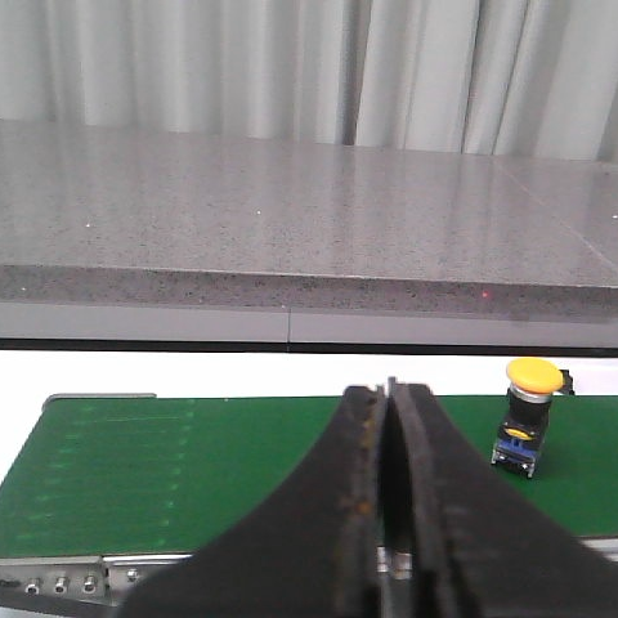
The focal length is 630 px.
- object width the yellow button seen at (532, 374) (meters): 0.04
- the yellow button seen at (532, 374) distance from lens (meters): 0.41
